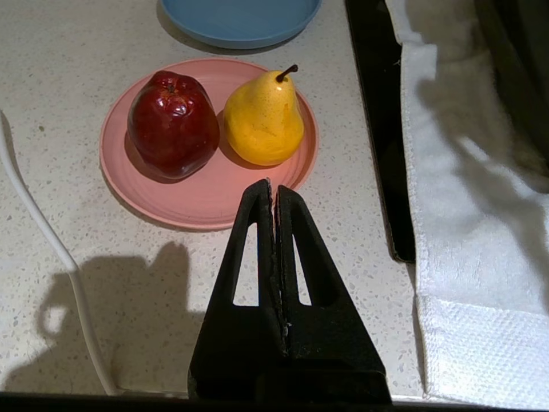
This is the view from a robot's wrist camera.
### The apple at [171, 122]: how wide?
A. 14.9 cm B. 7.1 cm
B. 7.1 cm

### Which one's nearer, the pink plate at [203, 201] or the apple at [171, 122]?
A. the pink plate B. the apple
B. the apple

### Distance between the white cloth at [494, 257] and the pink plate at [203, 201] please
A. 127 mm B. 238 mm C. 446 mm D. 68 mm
B. 238 mm

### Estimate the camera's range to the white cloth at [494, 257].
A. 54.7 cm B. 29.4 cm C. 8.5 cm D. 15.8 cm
B. 29.4 cm

